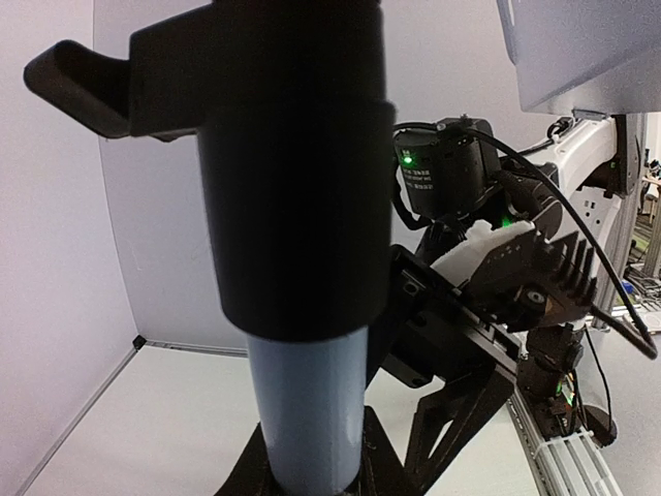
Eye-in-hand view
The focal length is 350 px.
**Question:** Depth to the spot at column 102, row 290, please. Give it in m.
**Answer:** Somewhere near 0.583 m.

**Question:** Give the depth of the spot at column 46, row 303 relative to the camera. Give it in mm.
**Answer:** 434 mm, roughly.

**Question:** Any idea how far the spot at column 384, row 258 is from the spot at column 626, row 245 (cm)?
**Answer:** My estimate is 81.1 cm.

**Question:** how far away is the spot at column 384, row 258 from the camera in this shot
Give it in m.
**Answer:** The camera is 0.049 m from the spot at column 384, row 258.

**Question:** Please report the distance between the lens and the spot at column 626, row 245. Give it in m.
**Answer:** About 0.547 m.

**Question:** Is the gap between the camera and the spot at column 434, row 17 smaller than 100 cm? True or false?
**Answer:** True.

